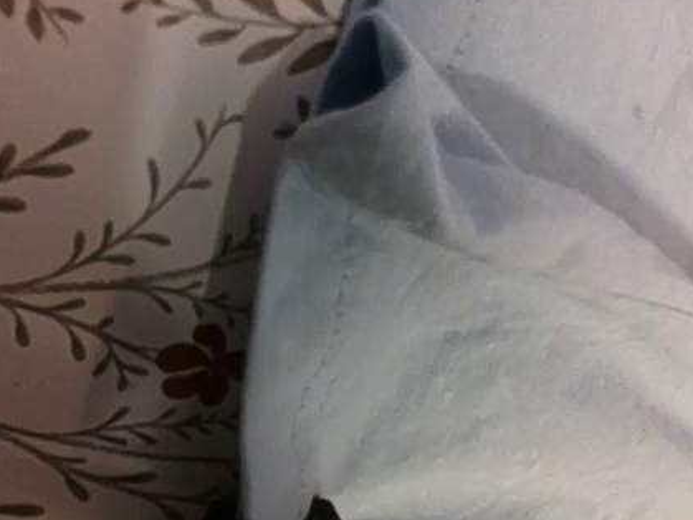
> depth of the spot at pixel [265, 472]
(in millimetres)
The spot at pixel [265, 472] sits about 87 mm away.
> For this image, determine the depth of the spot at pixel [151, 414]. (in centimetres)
8.0 cm from the camera.
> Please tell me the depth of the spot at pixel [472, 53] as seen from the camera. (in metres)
I'd say 0.080 m.
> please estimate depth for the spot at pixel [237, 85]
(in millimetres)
The depth is 68 mm.
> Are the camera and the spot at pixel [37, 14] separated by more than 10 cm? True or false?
false
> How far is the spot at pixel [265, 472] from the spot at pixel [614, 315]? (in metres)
It comes to 0.081 m.
